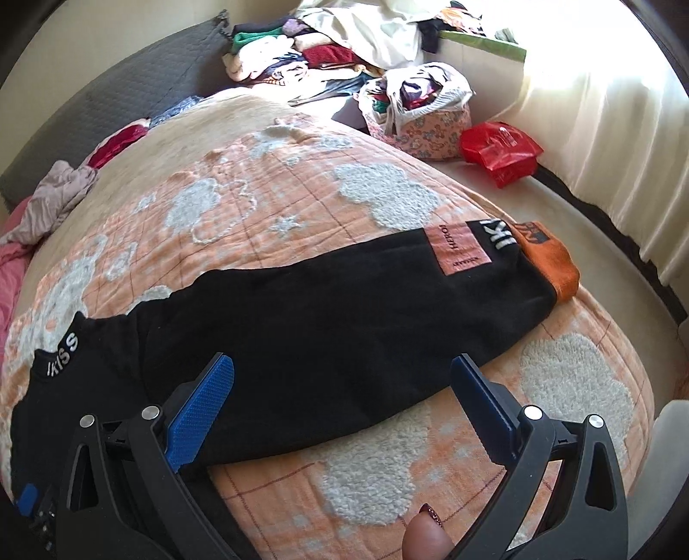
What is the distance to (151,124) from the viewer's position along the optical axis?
1.046m

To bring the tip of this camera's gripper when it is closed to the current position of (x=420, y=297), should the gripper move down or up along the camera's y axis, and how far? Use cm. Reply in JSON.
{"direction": "up", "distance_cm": 2.6}

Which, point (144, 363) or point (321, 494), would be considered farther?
point (144, 363)

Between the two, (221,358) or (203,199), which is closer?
(221,358)

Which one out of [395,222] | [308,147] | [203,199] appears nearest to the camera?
[395,222]

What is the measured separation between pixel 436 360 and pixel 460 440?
0.170 ft

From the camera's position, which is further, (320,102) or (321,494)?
(320,102)

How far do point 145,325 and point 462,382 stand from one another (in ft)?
0.794

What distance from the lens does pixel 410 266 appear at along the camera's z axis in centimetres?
18.7

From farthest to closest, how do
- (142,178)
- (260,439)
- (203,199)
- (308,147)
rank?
1. (142,178)
2. (308,147)
3. (203,199)
4. (260,439)

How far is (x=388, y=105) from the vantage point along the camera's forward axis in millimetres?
1023

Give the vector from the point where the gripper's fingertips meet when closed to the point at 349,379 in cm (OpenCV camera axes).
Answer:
(0.3, 1.8, 1.3)

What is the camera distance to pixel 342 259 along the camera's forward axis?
0.653 feet

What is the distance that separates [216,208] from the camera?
29.4 centimetres

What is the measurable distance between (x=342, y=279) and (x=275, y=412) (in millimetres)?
100

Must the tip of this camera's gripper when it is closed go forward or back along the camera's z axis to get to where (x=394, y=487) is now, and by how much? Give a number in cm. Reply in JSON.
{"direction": "back", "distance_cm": 1.9}

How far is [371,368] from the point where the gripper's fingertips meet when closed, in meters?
0.025

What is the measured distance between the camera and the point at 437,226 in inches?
8.14

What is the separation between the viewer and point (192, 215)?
29.5 cm

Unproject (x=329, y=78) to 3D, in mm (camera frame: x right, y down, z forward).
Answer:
(-68, -1089, 1105)

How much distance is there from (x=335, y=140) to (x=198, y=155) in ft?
1.046

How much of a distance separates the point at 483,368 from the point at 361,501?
109 millimetres

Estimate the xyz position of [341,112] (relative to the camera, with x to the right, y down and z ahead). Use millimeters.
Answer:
(-4, -918, 1224)

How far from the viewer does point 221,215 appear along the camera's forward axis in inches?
11.04

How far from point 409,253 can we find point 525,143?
117.7cm

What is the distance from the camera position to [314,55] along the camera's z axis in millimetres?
1019

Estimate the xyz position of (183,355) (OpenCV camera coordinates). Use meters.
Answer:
(-0.115, 0.053, 0.161)
